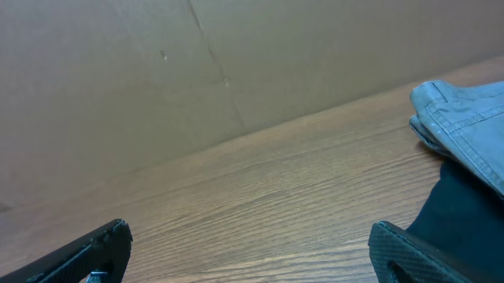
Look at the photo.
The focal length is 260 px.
How far are the tips of the gripper jaws from the black garment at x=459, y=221? Answer in m. Round it. Number only.
0.27
Would lining up on the grey cloth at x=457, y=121 mean heading right? True or false?
true
How far away along the pointing direction is the grey cloth from the gripper fingertips? Answer in m. Round it. Number only.
0.21
